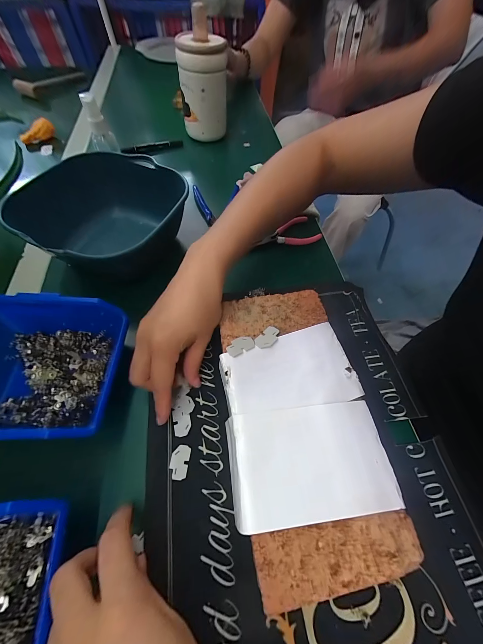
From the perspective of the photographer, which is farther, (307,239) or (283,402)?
(307,239)

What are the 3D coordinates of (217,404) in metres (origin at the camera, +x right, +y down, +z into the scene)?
(-0.024, 0.083, 0.240)

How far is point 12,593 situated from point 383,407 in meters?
0.324

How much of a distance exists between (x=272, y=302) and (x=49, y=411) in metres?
0.234

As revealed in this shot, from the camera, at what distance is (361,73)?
731 mm

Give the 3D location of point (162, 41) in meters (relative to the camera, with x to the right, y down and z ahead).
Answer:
(-0.293, -1.042, 0.888)

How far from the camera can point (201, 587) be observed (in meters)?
0.175

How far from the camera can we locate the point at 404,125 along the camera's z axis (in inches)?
8.21

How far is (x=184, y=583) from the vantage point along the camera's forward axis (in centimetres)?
17.5

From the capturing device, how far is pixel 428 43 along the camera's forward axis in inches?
24.60

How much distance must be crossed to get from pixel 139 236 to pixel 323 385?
33.6cm

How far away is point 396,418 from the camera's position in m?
0.241

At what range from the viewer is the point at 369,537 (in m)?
0.159

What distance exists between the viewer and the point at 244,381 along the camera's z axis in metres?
0.205

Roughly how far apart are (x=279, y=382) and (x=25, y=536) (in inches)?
8.34

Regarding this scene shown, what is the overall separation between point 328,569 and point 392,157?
332mm

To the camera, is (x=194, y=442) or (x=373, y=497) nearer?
(x=373, y=497)

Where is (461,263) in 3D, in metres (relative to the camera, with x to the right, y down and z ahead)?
(1.186, -0.315, 1.291)

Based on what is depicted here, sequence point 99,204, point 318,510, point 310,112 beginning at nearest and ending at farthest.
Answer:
point 318,510, point 99,204, point 310,112

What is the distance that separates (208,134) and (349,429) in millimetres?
616

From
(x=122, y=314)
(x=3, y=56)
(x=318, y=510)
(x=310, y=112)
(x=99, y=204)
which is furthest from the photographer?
(x=3, y=56)

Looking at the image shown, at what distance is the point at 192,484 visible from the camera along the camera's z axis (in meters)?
0.205

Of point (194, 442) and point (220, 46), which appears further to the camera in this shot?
point (220, 46)
